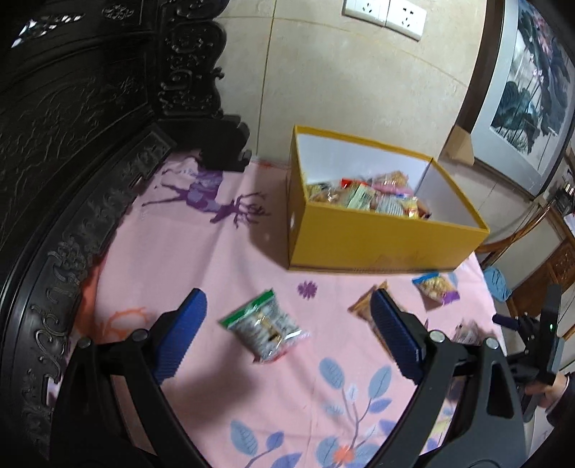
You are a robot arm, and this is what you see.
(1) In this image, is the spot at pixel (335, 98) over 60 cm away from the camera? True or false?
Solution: false
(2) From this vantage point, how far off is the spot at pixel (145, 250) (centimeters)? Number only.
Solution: 28
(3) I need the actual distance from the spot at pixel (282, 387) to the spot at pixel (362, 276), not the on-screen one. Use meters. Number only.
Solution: 0.19
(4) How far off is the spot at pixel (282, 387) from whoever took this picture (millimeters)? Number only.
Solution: 192
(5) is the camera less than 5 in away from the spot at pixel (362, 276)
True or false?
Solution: false
